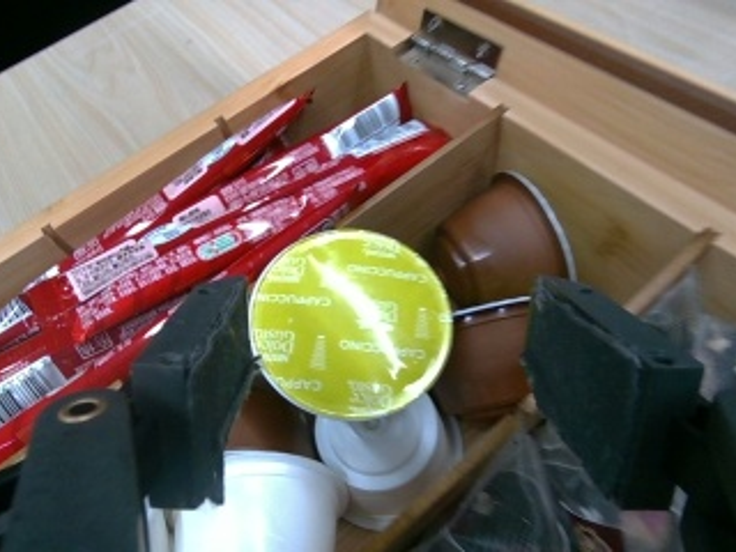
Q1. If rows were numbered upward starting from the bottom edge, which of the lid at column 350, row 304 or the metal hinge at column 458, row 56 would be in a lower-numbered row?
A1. the lid

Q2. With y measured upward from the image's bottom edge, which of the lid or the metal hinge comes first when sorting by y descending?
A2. the metal hinge

